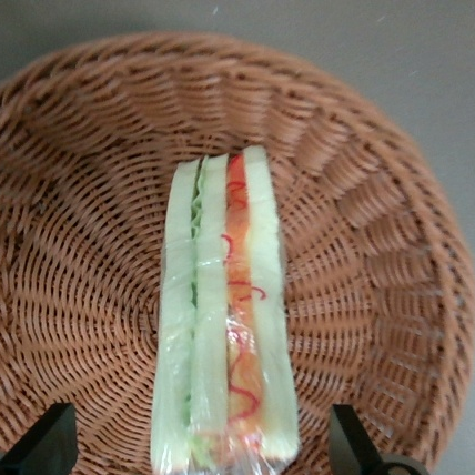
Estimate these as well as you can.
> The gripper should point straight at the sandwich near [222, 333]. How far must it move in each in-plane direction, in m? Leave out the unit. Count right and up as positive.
[0.006, 0.032]
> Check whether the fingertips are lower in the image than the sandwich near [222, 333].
yes
